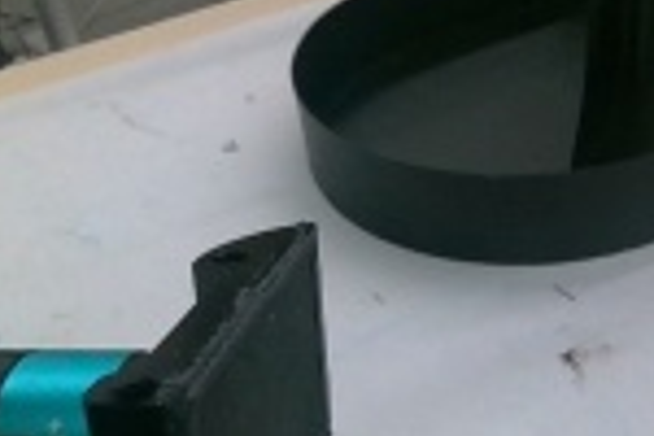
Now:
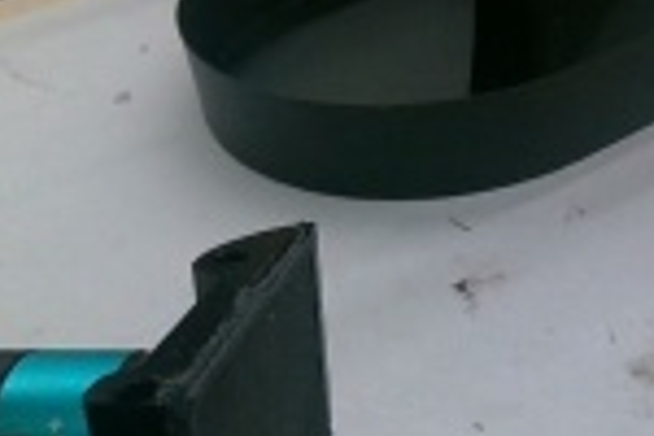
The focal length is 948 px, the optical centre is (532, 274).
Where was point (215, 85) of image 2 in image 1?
[323, 140]
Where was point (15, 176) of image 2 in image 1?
[130, 223]
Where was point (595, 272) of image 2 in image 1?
out of view
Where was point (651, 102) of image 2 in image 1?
out of view
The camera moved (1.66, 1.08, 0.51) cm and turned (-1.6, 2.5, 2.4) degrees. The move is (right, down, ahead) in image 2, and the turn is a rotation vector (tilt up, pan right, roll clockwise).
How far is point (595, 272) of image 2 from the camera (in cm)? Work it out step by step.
Match in image 1: out of view, so can't triangulate
Depth ≈ 23.1 cm
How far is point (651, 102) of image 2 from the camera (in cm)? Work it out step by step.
Match in image 1: out of view, so can't triangulate
Depth ≈ 27.4 cm
